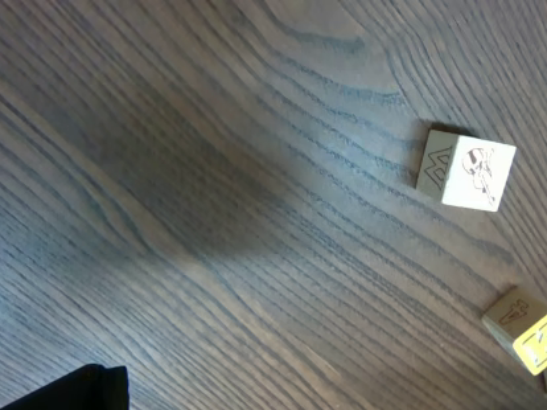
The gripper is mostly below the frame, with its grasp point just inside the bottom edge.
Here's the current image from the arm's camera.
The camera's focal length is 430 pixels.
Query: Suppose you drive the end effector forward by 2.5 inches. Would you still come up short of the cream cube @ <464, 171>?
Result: yes
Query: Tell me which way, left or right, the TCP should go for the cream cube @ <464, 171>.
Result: right
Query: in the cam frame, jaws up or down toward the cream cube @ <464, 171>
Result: up
